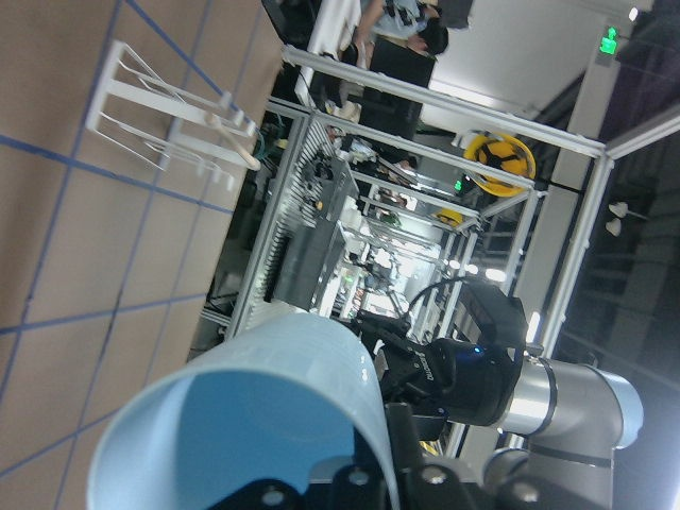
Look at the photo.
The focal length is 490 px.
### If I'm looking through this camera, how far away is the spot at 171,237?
42 inches

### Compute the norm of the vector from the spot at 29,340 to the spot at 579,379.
28 inches

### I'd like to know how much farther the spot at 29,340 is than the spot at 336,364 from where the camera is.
22 inches

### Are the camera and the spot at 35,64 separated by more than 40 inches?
nope

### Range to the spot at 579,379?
18 inches

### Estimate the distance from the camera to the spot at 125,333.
40 inches

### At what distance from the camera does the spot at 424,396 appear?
17 inches

